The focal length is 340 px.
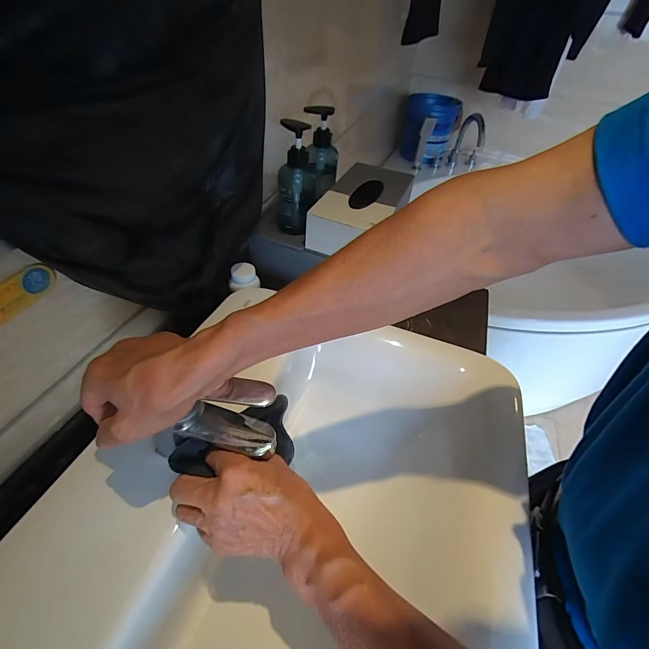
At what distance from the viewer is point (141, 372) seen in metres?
0.239

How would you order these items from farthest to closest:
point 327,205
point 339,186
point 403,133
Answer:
point 403,133, point 339,186, point 327,205

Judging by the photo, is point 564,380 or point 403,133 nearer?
point 564,380

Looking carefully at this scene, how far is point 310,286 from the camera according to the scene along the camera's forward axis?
234 mm

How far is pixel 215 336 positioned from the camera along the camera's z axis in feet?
0.779

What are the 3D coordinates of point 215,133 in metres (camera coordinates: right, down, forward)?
(-0.122, -0.215, 0.384)

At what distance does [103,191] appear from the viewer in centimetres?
26.5

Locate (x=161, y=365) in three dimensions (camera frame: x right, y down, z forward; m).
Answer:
(-0.114, 0.029, 0.239)

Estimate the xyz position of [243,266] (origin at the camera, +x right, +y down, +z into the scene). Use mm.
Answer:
(-134, -95, 563)

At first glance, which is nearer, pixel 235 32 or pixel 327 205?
pixel 235 32

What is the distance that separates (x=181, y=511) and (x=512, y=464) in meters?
0.364

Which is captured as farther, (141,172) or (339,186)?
(339,186)

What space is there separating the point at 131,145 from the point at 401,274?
23.9 cm

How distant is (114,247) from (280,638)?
0.412m

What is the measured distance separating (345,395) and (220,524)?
0.909 ft

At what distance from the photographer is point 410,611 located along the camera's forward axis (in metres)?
0.232

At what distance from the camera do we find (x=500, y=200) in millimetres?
202

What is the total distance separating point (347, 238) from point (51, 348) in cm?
40.3

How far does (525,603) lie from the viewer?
0.290 m

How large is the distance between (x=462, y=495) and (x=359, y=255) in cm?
30.7

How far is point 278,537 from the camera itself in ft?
0.887

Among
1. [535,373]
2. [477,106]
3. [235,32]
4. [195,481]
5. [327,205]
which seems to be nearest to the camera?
[195,481]

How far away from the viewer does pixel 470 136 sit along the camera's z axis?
1.683 metres
